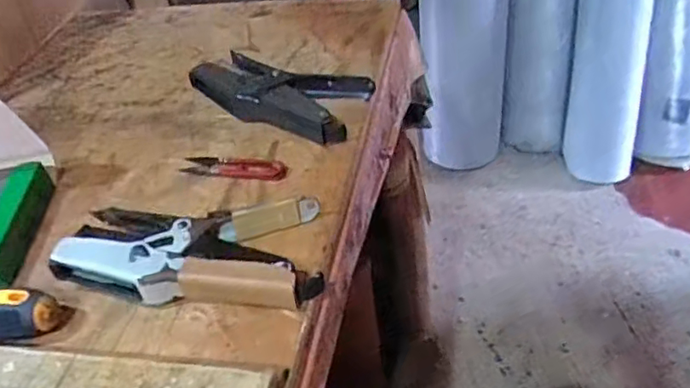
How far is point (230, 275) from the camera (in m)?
0.399
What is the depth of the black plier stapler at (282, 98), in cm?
56.6
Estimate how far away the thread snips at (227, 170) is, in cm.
50.7
